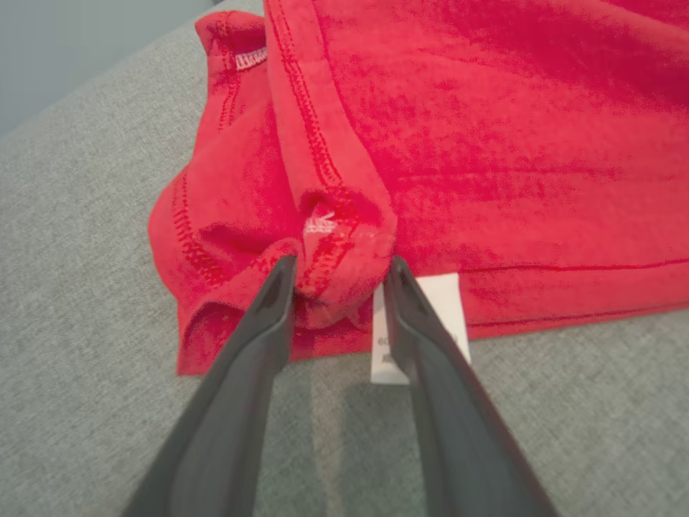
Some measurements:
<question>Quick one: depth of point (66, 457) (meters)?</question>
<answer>0.105</answer>
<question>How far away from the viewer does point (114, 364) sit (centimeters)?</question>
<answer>11.3</answer>
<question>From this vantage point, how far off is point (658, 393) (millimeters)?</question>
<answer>95</answer>
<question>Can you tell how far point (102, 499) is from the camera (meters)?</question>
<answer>0.100</answer>
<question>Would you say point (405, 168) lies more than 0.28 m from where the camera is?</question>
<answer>No.</answer>
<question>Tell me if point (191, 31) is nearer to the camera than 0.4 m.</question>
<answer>Yes.</answer>
